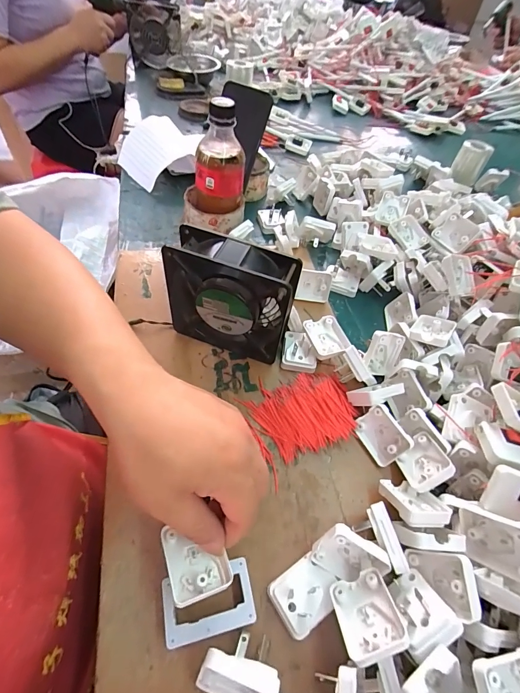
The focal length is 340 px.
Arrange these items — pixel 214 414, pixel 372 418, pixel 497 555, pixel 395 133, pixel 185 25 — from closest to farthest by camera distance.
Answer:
pixel 214 414
pixel 497 555
pixel 372 418
pixel 395 133
pixel 185 25

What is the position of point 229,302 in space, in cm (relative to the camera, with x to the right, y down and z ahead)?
(-2.9, -4.1, 32.1)

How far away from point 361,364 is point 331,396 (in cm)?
4.5

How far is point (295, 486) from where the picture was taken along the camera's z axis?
303 millimetres

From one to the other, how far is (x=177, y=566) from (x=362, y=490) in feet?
0.540

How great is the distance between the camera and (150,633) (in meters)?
0.238

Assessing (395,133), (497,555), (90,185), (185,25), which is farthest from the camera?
(185,25)

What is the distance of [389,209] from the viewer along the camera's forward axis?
1.630ft

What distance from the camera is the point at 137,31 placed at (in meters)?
0.876

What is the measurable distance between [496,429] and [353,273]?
10.38 inches

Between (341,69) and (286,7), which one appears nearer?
(341,69)

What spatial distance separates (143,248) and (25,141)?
0.921 meters

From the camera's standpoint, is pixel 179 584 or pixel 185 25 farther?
pixel 185 25

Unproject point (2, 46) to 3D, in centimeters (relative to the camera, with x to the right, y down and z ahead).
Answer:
(-58.9, -68.5, 78.6)

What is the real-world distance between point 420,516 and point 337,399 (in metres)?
0.119

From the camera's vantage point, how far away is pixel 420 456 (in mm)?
315

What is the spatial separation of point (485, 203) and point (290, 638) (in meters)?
0.514

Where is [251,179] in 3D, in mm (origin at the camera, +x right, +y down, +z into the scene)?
(-13, -258, 532)

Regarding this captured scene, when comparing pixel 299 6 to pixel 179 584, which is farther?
pixel 299 6

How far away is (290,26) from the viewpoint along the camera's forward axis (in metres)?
0.962

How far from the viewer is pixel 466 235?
1.386 ft

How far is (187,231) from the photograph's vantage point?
1.039 ft

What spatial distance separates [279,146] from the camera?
683 mm
